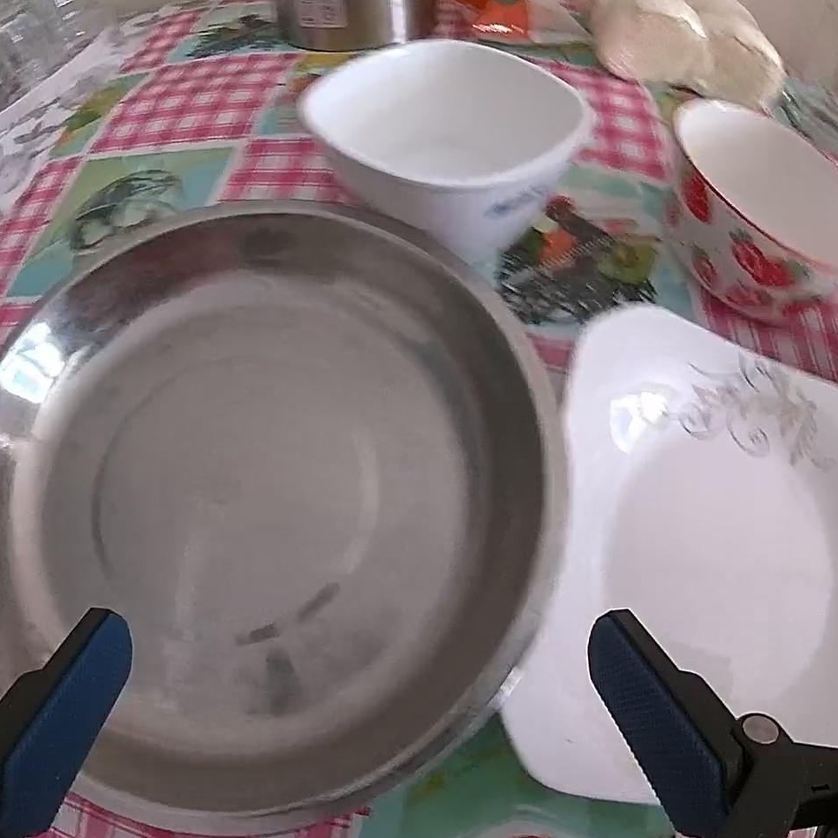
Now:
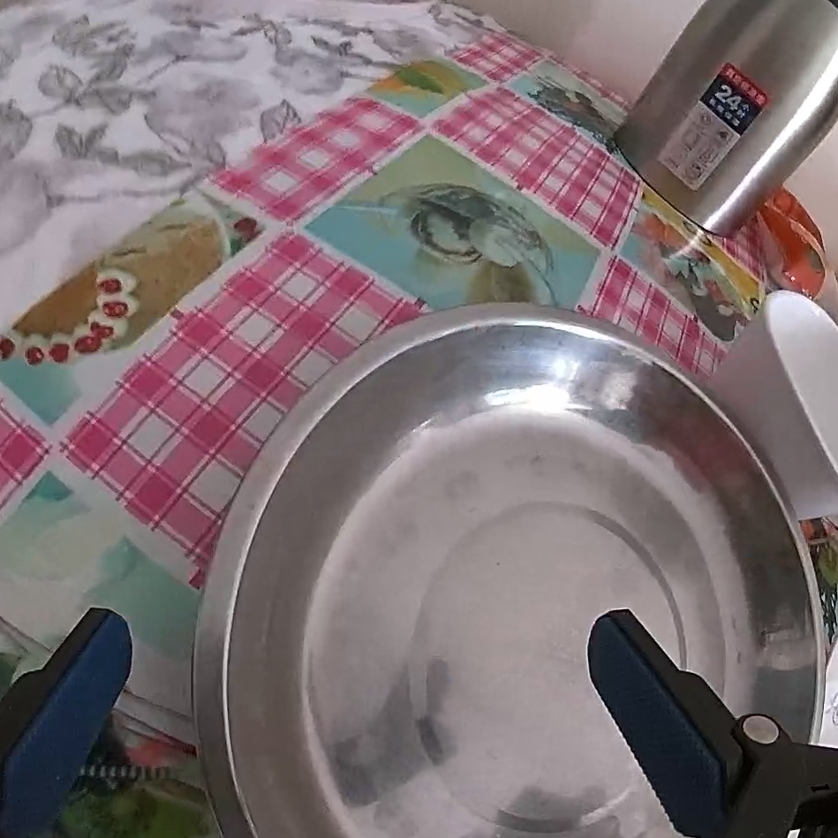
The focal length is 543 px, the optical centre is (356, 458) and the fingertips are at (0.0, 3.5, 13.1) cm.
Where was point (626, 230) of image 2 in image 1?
[265, 110]
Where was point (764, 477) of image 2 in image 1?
[375, 233]
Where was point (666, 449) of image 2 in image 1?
[281, 270]
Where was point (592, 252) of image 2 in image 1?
[225, 153]
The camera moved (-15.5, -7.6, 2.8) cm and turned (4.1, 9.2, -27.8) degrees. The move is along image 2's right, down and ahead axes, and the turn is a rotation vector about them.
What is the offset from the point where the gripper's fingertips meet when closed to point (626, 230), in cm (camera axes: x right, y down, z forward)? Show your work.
In image 1: (265, 110)
Lens distortion: too large to triangulate
Depth ≈ 26.7 cm
Right of the camera ≈ 15.7 cm
Down from the camera ≈ -13.3 cm
Offset = (right, down, depth) - fingertips = (15.7, -13.3, 26.7) - (0.0, 3.5, 13.1) = (15.7, -16.8, 13.6) cm
Is that point where the fingertips would close? no
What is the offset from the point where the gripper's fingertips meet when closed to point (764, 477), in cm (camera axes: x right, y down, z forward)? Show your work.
In image 1: (375, 233)
Lens distortion: too large to triangulate
Depth ≈ 17.6 cm
Right of the camera ≈ 16.7 cm
Down from the camera ≈ 0.8 cm
Offset = (right, down, depth) - fingertips = (16.7, 0.8, 17.6) - (0.0, 3.5, 13.1) = (16.7, -2.7, 4.5) cm
Is that point where the fingertips would close? no
